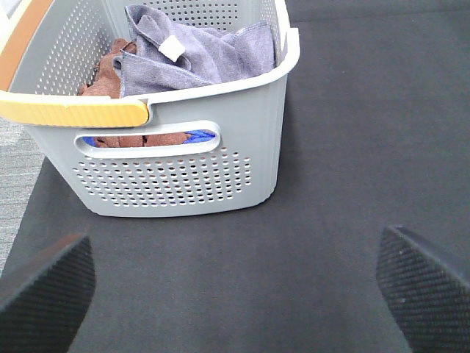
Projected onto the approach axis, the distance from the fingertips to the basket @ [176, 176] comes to 8.5 inches.
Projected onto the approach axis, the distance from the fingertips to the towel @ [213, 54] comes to 15.5 inches.
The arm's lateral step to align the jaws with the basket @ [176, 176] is 2.0 inches left.
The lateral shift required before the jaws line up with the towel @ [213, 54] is 0.8 inches left.
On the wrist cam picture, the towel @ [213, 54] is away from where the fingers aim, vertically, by 1.3 inches up.
